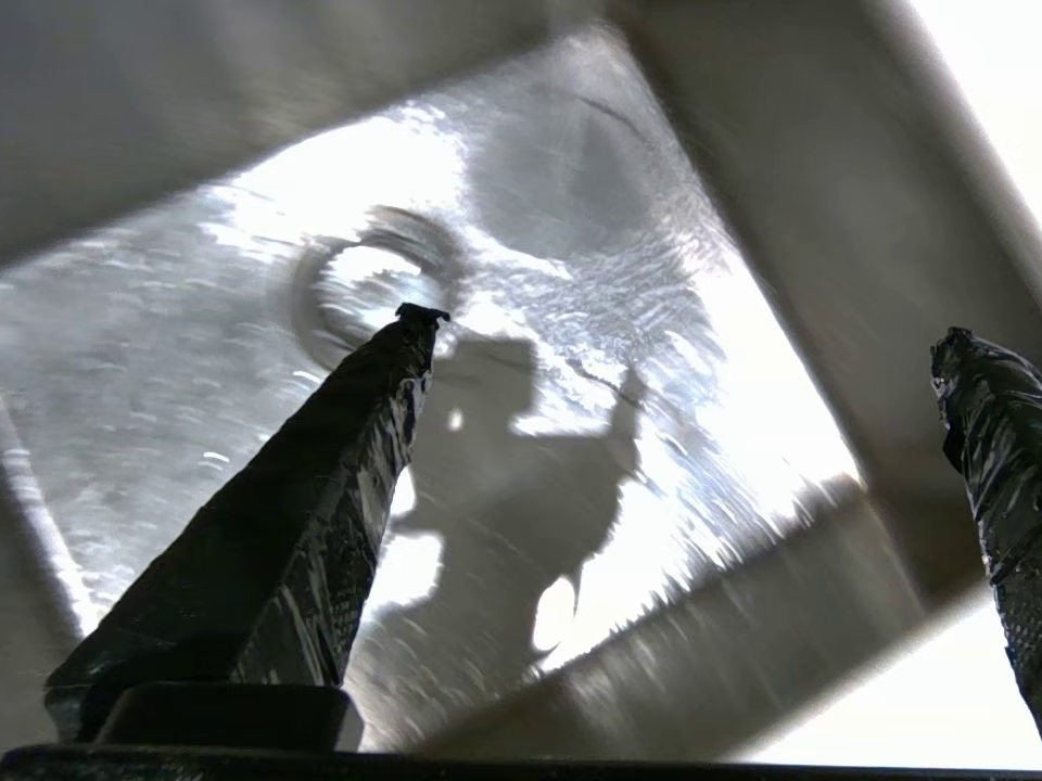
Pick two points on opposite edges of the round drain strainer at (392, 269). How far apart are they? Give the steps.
True size: about 10.9 cm
Edges: (295, 316), (453, 241)
Size in the image = sqrt((453 - 295)^2 + (316 - 241)^2) = 175 px
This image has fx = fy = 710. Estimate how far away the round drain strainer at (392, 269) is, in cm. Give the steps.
Distance = focal length * true size / size in the image = 710 * 10.9 / 175 = 44.2 cm
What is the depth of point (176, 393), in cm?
42.3
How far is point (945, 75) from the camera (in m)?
0.273
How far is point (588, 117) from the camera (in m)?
0.477
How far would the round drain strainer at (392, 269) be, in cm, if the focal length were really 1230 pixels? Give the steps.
Distance = focal length * true size / size in the image = 1230 * 10.9 / 175 = 76.6 cm
